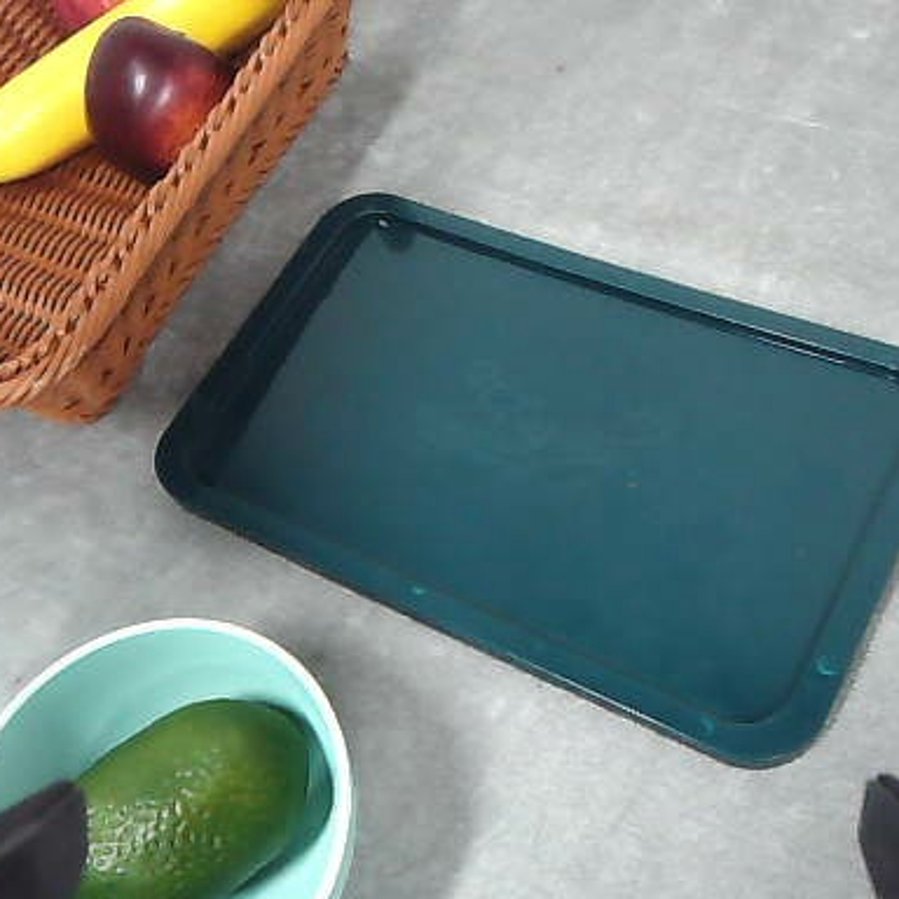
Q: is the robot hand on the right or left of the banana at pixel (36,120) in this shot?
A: right
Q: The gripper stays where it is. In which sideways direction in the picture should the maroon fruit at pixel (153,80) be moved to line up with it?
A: right
